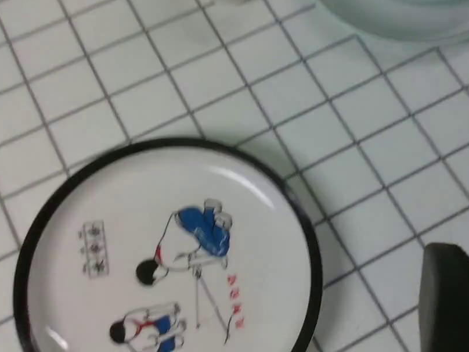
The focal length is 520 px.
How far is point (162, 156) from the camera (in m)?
0.357
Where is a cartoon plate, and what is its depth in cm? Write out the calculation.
Pixel: (263, 207)
Opposite edges: (23, 244), (318, 244)
Apparent size = 318 − 23 = 295 px
Actual size ≈ 18.6 cm
Depth = focal length × actual size ÷ apparent size = 520 × 18.6 ÷ 295 = 32.8 cm
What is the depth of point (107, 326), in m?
0.332
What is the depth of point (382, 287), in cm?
35.1
